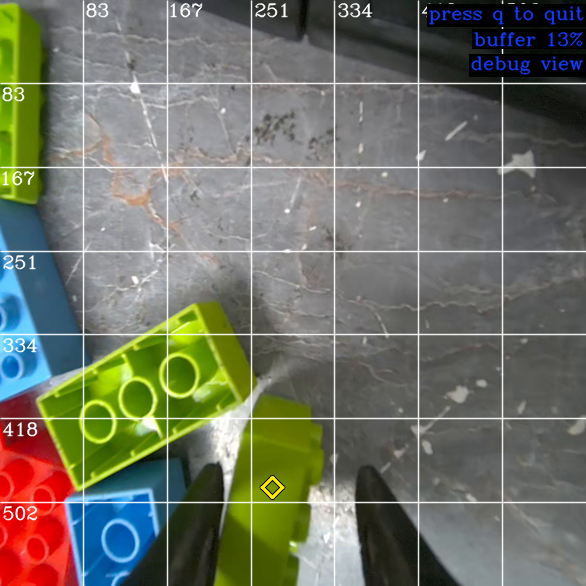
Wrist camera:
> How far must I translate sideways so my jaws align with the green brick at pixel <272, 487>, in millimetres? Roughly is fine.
left by 3 millimetres
